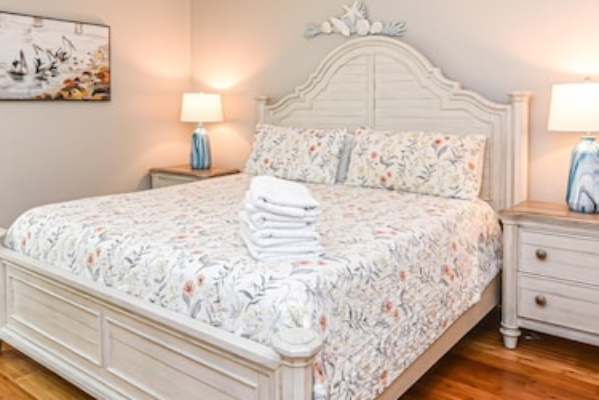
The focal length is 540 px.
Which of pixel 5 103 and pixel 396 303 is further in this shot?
pixel 5 103

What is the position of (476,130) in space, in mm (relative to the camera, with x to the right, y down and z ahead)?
(1064, -426, 3265)

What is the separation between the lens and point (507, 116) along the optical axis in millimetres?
3149

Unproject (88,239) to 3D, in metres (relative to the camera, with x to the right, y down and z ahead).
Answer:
(-0.89, 0.16, 2.23)

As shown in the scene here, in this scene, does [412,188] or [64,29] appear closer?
[412,188]

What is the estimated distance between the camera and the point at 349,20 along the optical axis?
379 centimetres

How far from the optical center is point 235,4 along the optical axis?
14.6 ft

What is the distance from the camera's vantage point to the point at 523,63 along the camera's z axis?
3.20m

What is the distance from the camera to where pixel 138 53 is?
4.35 meters

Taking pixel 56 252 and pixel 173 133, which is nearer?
pixel 56 252

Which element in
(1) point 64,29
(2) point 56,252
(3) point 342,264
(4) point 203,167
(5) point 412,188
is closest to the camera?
(3) point 342,264

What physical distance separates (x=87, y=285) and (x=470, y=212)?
1.88 m

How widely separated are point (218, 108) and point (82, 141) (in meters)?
1.10

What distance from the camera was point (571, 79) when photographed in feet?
9.98

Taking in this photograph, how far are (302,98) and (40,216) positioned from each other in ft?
6.99

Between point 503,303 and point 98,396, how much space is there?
6.71 feet

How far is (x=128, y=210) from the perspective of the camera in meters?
2.57

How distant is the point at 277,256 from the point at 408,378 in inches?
31.4

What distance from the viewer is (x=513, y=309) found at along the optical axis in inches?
114

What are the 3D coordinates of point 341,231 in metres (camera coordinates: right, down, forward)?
(0.17, 0.12, 2.26)

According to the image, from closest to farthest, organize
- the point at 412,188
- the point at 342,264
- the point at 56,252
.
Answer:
the point at 342,264 → the point at 56,252 → the point at 412,188

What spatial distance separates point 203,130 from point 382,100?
5.38 ft

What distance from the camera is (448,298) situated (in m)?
2.47
